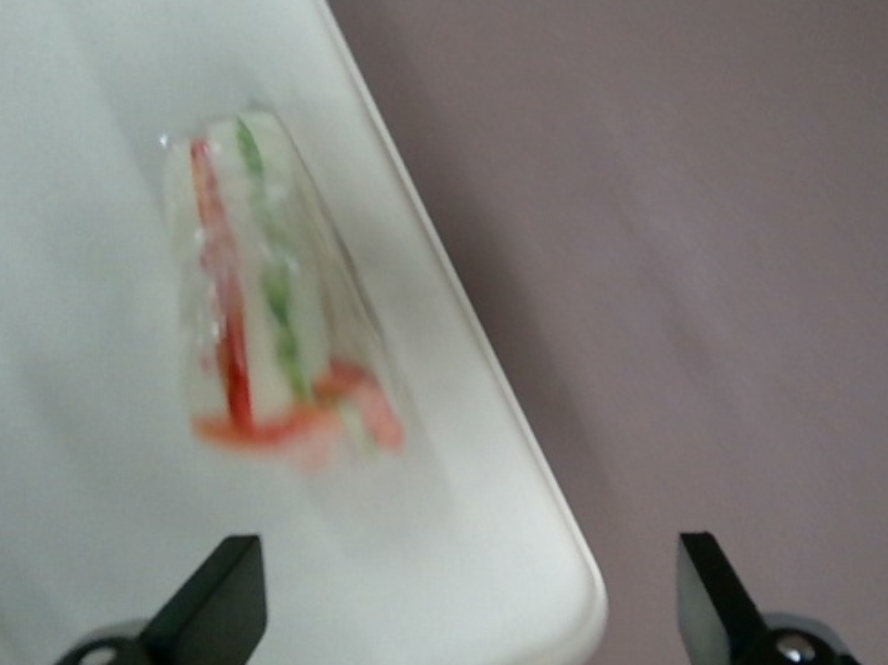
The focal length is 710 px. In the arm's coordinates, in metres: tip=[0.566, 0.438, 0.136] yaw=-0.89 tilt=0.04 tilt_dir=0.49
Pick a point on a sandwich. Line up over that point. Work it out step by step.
Sandwich: at (267, 300)
Going straight down, the gripper lands at: (497, 395)
Gap right in the image ≈ -0.067 m
Gap up in the image ≈ 0.049 m
Image right, in the arm's axes = (cos(yaw), sin(yaw)) = (cos(-0.89), sin(-0.89)) = (0.629, -0.777)
Image up, in the arm's axes = (-sin(yaw), cos(yaw)) = (0.777, 0.629)
Move = gap right * image right + gap up * image up = -0.067 * (0.629, -0.777) + 0.049 * (0.777, 0.629) = (-0.004, 0.083) m
Target = tip + move = (0.566, 0.438) + (-0.004, 0.083) = (0.562, 0.521) m
Distance to move = sqrt((-0.004)^2 + 0.083^2) = 0.083 m
Lined up to begin with (within 0.02 m)? 0.083 >= 0.02, so no
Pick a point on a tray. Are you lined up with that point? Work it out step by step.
Tray: at (77, 79)
Going straight down, the gripper lands at: (497, 395)
Gap right in the image ≈ -0.169 m
Gap up in the image ≈ 0.136 m
Image right, in the arm's axes = (cos(yaw), sin(yaw)) = (cos(-0.89), sin(-0.89)) = (0.629, -0.777)
Image up, in the arm's axes = (-sin(yaw), cos(yaw)) = (0.777, 0.629)
Move = gap right * image right + gap up * image up = -0.169 * (0.629, -0.777) + 0.136 * (0.777, 0.629) = (-0.001, 0.217) m
Target = tip + move = (0.566, 0.438) + (-0.001, 0.217) = (0.565, 0.655) m
Distance to move = sqrt((-0.001)^2 + 0.217^2) = 0.217 m
Lined up (within 0.02 m)? 0.217 >= 0.02, so no
